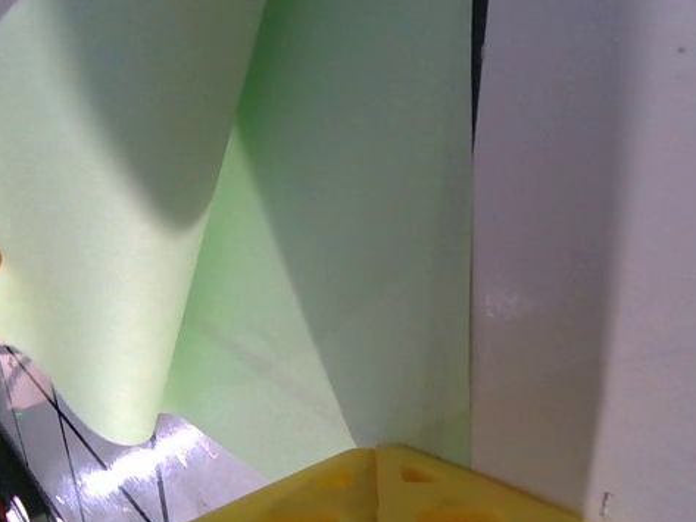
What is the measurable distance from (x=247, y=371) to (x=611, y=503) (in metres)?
0.075

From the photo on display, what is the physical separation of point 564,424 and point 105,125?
70 millimetres

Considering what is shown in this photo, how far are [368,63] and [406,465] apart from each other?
0.055m

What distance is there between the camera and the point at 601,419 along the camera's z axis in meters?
0.063

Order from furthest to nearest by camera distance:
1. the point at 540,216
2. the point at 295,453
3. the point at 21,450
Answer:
the point at 21,450 → the point at 295,453 → the point at 540,216

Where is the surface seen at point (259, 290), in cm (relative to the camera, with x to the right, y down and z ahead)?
(-1.6, 0.5, 10.7)

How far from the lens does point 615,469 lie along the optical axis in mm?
63

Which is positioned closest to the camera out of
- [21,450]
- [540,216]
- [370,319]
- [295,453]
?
[540,216]

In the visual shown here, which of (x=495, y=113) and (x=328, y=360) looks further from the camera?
(x=328, y=360)

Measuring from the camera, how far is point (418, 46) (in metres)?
0.067

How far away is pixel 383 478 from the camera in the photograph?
0.253ft

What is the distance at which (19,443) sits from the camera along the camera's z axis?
1.201 feet

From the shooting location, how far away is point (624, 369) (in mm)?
59

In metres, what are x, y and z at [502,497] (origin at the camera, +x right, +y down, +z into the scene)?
(0.019, 0.030, 0.072)

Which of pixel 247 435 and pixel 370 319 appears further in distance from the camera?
pixel 247 435

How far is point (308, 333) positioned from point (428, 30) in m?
0.054

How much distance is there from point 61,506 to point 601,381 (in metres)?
0.347

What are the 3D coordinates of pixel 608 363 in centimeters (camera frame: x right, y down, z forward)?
(2.8, 1.1, 6.1)

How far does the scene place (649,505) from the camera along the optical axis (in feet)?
0.201

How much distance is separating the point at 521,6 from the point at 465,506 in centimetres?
5.7

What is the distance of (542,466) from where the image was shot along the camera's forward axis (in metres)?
0.071

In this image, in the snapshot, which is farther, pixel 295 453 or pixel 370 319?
pixel 295 453

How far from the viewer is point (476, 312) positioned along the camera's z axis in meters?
0.072
